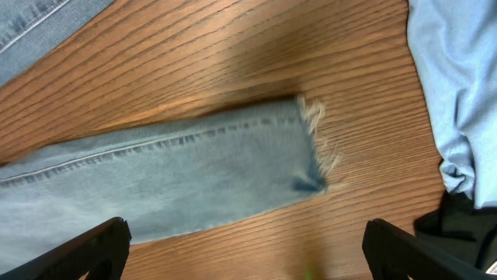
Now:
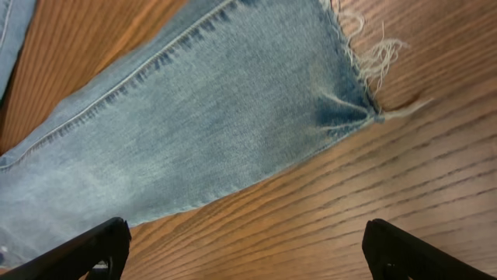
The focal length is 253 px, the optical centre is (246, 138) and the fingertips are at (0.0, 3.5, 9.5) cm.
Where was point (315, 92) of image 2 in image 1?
[295, 173]
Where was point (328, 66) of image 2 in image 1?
[305, 161]
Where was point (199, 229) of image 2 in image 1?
[177, 244]
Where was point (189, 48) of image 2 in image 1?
[212, 136]
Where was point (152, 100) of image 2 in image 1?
[166, 159]
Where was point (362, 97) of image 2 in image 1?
[319, 178]
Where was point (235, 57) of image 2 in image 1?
[246, 146]
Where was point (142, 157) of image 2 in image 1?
[142, 195]
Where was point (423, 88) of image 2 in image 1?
[346, 176]
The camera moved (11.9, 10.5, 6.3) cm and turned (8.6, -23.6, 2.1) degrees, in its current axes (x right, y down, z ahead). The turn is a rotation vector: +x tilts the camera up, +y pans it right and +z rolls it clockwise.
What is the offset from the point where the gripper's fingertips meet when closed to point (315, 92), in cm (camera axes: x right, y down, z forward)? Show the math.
Same point in image 1: (295, 173)
Lens distortion: small
Corrected for the turn = (295, 173) rotated by (-8.6, 23.6, -2.1) degrees = (428, 220)
Disparity in y = 220 - 92 = 128 px
Pixels from centre = 220 - 138 = 82 px
Depth = (focal length * move down - pixels from centre * move ahead) / disparity = (253 * 10.5 - 82 * 6.3) / 128 = (2656.5 - 516.6) / 128 = 2139.9 / 128 = 16.7 cm
Right of the camera = (x - centre x) * depth / focal length = (315 - 246) * 16.7 / 253 = 4.6 cm
Down from the camera = (y - centre y) * depth / focal length = (92 - 138) * 16.7 / 253 = -3.0 cm
From the fingertips = (right, down, depth) - fingertips = (4.6, -3.0, 16.7) - (0.0, 3.5, 9.5) = (4.6, -6.5, 7.2) cm
Between the fingers? no
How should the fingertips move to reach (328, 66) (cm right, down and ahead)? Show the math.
Same point in image 1: (305, 161)
Lens distortion: small
Corrected for the turn = (305, 161) rotated by (-8.6, 23.6, -2.1) degrees = (441, 205)
Disparity in y = 205 - 66 = 139 px
Pixels from centre = 205 - 138 = 67 px
Depth = (focal length * move down - pixels from centre * move ahead) / disparity = (253 * 10.5 - 67 * 6.3) / 139 = (2656.5 - 422.1) / 139 = 2234.4 / 139 = 16.1 cm
Right of the camera = (x - centre x) * depth / focal length = (328 - 246) * 16.1 / 253 = 5.2 cm
Down from the camera = (y - centre y) * depth / focal length = (66 - 138) * 16.1 / 253 = -4.6 cm
From the fingertips = (right, down, depth) - fingertips = (5.2, -4.6, 16.1) - (0.0, 3.5, 9.5) = (5.2, -8.1, 6.6) cm
Between the fingers? no
